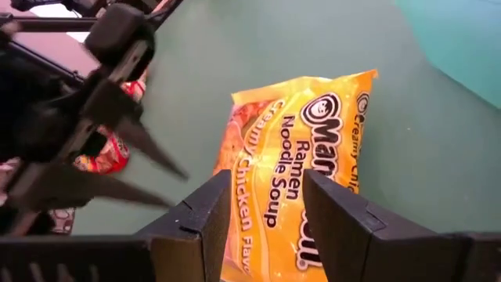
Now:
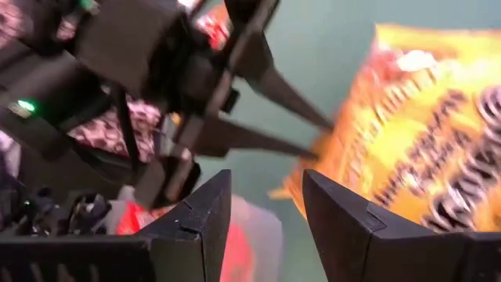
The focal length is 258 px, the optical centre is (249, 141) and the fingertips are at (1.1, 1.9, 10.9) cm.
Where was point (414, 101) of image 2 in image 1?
[265, 128]
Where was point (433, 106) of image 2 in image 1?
[277, 128]
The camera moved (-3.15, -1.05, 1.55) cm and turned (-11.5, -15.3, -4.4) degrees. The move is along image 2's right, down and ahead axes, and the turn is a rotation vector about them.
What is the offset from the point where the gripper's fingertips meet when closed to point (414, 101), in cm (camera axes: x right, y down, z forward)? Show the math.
Match in image 1: (265, 128)
Lens distortion: small
Corrected for the turn = (265, 128) rotated by (11.5, 15.3, 4.4) degrees = (342, 77)
Disparity in x = 342 - 414 = -72 px
Pixels from centre = 342 - 249 = 93 px
Depth = (focal length × move right - pixels from centre × move ahead) / disparity = (258 × (-3.15) - 93 × 1.55) / (-72) = (-812.7 - 144.15) / (-72) = -956.85 / (-72) = 13.3 cm
Right of the camera = (x - centre x) × depth / focal length = (414 - 249) × 13.3 / 258 = 8.5 cm
Down from the camera = (y - centre y) × depth / focal length = (101 - 141) × 13.3 / 258 = -2.1 cm
From the fingertips = (right, down, depth) - fingertips = (8.5, -2.1, 13.3) - (1.1, 1.9, 10.9) = (7.4, -4.0, 2.4) cm
Is that point where the fingertips would close? no
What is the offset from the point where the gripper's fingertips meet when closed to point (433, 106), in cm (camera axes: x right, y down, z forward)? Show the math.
Match in image 1: (277, 128)
Lens distortion: small
Corrected for the turn = (277, 128) rotated by (11.5, 15.3, 4.4) degrees = (356, 77)
Disparity in x = 356 - 433 = -77 px
Pixels from centre = 356 - 249 = 107 px
Depth = (focal length × move right - pixels from centre × move ahead) / disparity = (258 × (-3.15) - 107 × 1.55) / (-77) = (-812.7 - 165.85) / (-77) = -978.55 / (-77) = 12.7 cm
Right of the camera ≈ 9.2 cm
Down from the camera ≈ -1.8 cm
From the fingertips = (right, down, depth) - fingertips = (9.2, -1.8, 12.7) - (1.1, 1.9, 10.9) = (8.1, -3.7, 1.8) cm
Is that point where the fingertips would close? no
